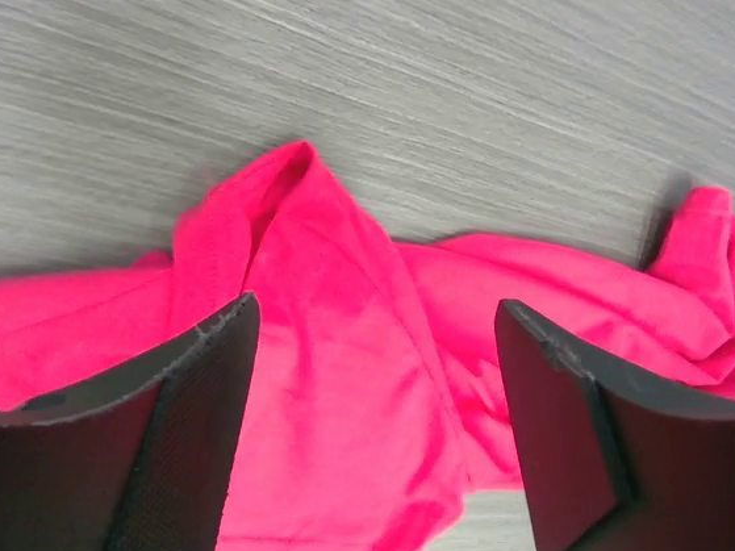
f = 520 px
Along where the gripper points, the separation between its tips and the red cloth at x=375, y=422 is 24mm.
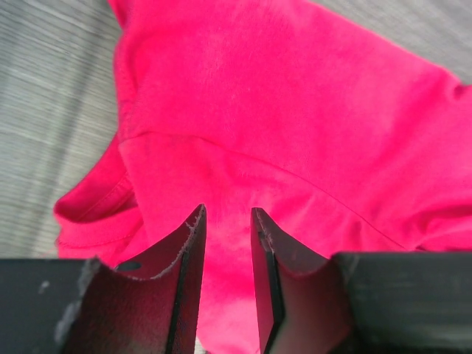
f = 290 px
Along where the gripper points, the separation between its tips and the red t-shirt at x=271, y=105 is 69mm.
